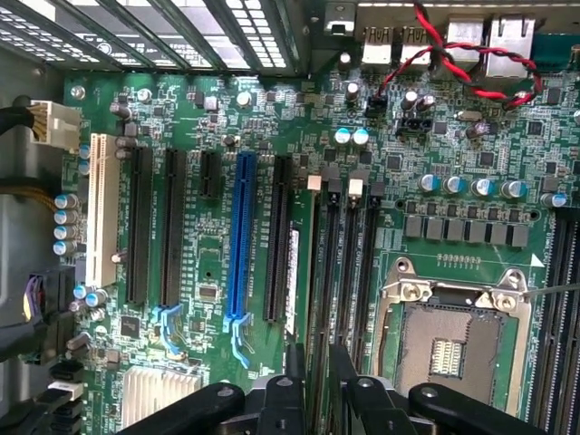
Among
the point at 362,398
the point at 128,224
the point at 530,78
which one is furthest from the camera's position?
the point at 128,224

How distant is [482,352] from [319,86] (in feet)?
0.548

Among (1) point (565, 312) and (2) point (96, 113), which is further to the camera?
(2) point (96, 113)

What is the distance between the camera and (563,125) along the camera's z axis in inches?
6.95

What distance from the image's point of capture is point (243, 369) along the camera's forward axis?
20.9 cm

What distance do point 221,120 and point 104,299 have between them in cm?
12.9

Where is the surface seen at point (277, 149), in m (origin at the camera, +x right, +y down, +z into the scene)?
(-0.006, -0.040, 0.198)

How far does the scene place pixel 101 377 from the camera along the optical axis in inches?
8.77

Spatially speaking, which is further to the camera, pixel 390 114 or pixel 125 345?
pixel 125 345

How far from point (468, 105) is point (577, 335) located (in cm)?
12.9

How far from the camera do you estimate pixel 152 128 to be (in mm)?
206

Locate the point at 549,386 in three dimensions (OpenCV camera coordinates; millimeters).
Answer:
(136, 86, 184)

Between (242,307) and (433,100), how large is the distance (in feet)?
0.481

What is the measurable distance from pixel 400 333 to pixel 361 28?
0.158 meters

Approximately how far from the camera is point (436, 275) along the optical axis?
190 mm

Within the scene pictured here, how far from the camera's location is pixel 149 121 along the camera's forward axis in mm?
206

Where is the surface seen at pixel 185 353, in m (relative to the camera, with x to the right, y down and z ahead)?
(-0.062, 0.079, 0.213)

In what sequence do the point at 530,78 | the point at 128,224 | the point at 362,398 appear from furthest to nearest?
1. the point at 128,224
2. the point at 530,78
3. the point at 362,398

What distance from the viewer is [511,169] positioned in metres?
0.181

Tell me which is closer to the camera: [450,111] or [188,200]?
[450,111]

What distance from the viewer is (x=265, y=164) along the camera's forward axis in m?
0.199

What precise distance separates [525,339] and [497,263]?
43 millimetres

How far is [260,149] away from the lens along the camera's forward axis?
19.8 centimetres
